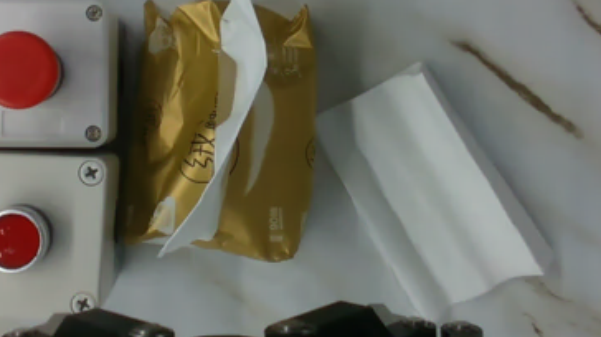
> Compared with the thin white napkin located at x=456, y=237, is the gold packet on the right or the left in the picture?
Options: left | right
left
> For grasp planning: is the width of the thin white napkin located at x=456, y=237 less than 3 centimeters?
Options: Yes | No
No
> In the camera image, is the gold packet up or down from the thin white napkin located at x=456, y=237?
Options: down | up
up
